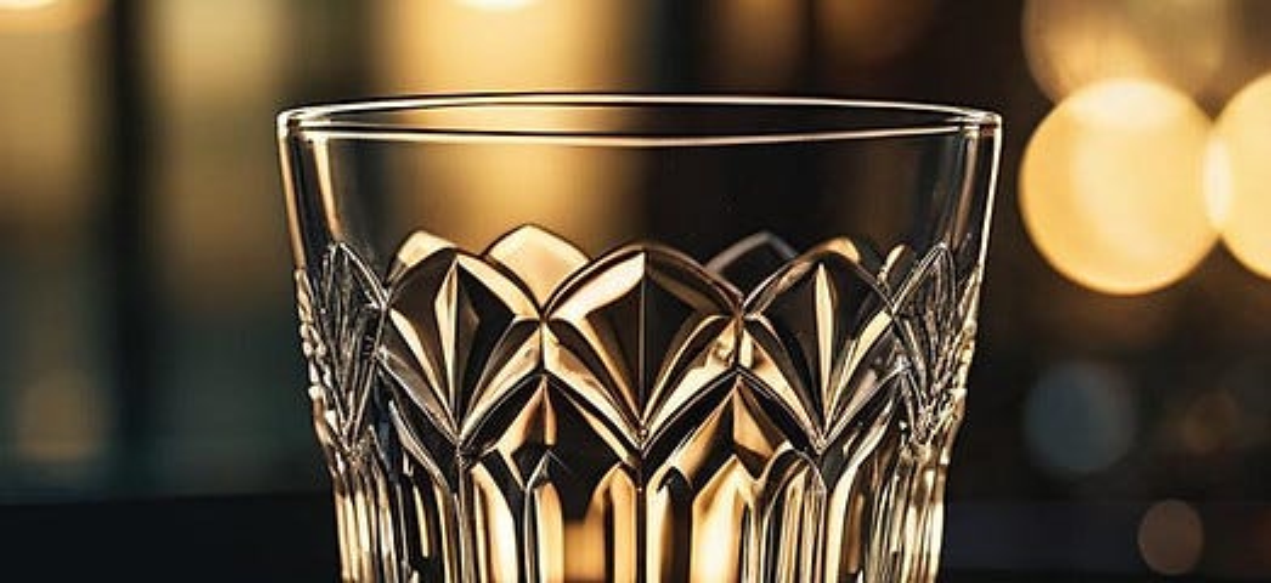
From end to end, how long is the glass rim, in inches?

Around 3.3 inches, longest side.

